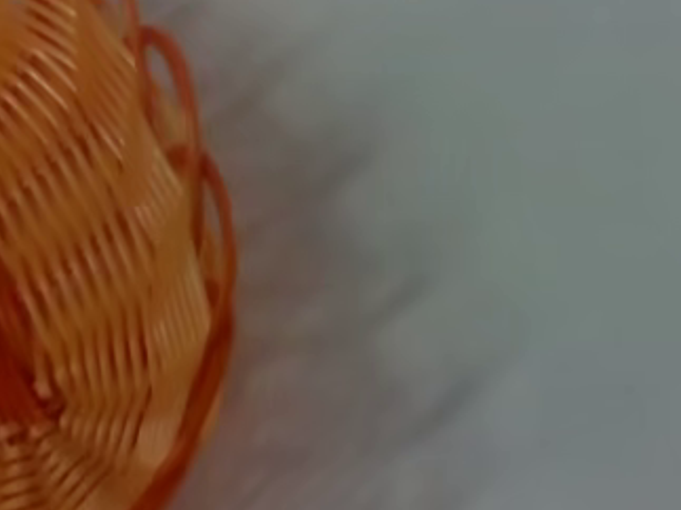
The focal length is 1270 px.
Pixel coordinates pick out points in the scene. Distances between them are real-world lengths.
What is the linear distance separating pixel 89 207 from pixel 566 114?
10.2 cm

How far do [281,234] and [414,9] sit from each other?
0.061m

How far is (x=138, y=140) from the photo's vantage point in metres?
0.260

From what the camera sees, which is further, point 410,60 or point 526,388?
point 410,60

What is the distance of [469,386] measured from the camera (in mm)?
246

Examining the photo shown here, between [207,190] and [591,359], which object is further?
[207,190]

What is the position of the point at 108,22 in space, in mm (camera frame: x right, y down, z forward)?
(-46, -47, 261)

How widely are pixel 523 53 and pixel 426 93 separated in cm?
2.3

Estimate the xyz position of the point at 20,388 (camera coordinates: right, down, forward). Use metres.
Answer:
(-0.063, 0.026, 0.259)

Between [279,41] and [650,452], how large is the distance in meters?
0.126

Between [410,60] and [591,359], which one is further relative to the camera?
[410,60]

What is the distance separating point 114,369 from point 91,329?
0.035 ft

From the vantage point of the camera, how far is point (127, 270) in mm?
261

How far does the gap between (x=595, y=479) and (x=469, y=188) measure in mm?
67

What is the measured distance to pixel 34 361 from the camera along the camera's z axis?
0.261 metres

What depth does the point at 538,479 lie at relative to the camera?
236 mm

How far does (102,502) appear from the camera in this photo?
0.237 metres

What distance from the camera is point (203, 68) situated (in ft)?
0.962

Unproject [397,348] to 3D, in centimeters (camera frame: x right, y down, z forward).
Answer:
(1.1, 1.9, 25.3)

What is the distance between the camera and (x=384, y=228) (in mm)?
265

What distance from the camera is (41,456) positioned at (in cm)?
25.0
